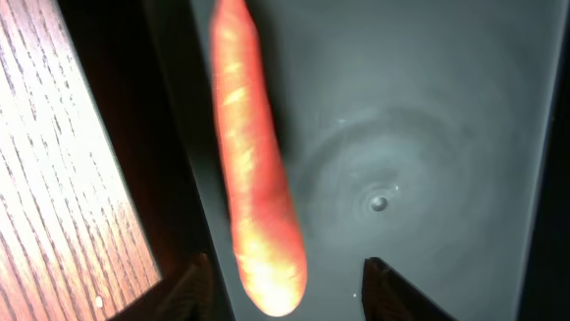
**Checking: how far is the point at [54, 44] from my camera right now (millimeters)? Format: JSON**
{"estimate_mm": 120}

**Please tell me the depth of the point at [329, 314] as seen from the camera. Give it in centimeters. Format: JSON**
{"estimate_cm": 18.0}

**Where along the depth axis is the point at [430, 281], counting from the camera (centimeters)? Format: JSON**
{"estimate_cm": 17.7}

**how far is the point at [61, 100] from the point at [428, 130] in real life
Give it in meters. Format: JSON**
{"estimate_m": 0.156}

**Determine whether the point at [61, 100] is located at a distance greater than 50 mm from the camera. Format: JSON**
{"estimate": true}

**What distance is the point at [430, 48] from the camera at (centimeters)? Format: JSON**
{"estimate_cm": 13.1}

